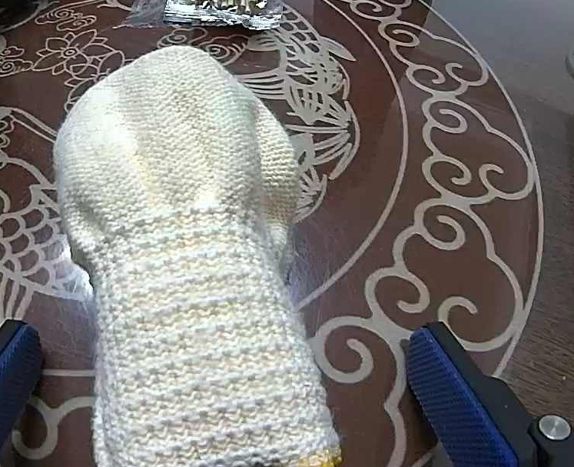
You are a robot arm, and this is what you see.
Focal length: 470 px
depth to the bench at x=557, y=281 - 141 mm
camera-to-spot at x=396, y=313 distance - 132 mm
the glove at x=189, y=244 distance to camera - 91 mm
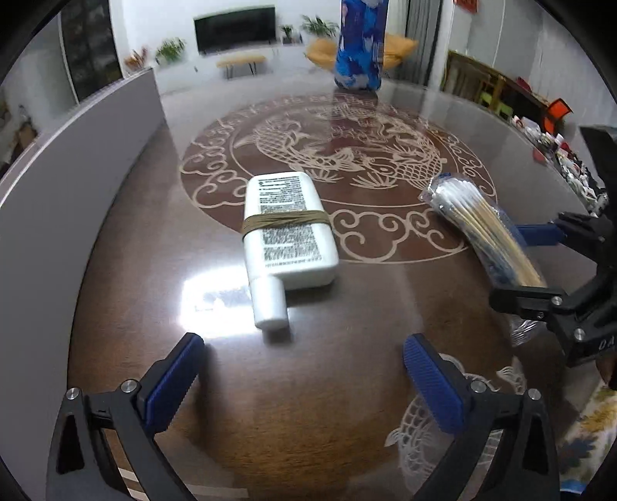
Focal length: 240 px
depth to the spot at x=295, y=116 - 257 mm
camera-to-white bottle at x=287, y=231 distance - 135 mm
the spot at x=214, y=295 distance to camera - 132 mm
